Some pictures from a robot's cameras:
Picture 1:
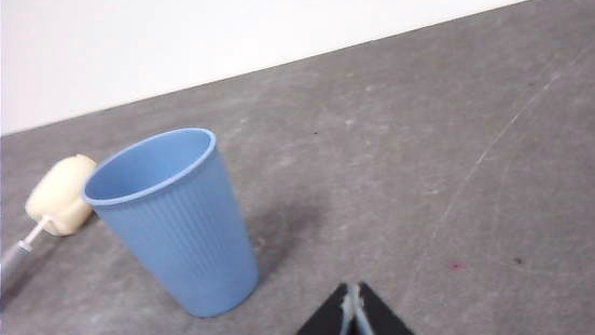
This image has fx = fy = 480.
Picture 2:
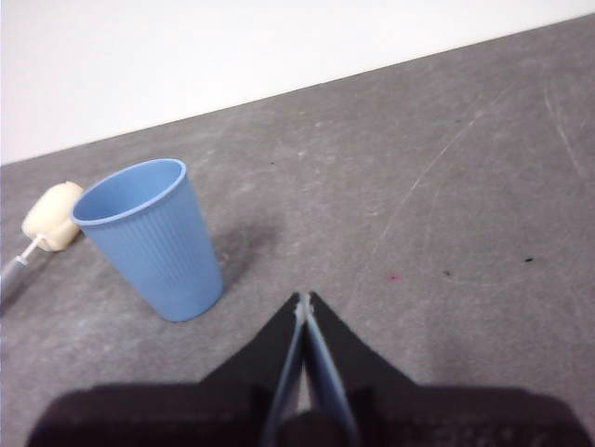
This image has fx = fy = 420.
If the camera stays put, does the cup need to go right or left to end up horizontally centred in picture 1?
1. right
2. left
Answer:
1
